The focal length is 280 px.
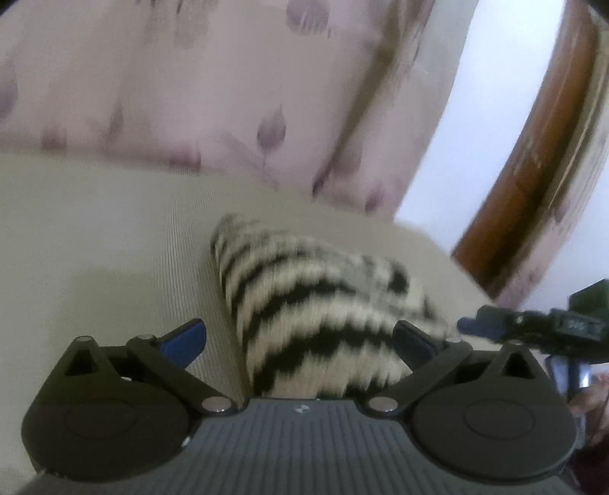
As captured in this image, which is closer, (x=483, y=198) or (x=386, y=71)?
(x=386, y=71)

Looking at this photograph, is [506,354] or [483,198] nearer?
[506,354]

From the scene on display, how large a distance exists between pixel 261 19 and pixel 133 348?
17.87 inches

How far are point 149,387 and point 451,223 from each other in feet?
3.13

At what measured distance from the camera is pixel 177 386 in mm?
66

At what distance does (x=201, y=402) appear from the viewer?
0.197 ft

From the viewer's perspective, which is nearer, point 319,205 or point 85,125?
point 85,125

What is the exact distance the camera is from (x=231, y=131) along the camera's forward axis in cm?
43.3

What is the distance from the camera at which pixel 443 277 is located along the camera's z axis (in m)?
0.54

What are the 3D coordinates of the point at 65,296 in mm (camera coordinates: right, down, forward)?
(-190, 33, 169)

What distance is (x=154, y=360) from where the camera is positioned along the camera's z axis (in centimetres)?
7.6

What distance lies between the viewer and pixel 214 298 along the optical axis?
0.25 meters

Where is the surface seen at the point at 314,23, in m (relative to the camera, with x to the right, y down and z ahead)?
(0.024, -0.377, 0.346)

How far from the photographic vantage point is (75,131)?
31.3 cm

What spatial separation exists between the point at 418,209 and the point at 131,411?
799 mm

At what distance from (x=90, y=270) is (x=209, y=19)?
35.8 centimetres

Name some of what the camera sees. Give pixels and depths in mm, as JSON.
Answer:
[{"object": "bed", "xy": [96, 235], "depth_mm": 237}, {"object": "pink curtain", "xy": [190, 84], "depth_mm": 344}]

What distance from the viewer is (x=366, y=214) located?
25.87 inches
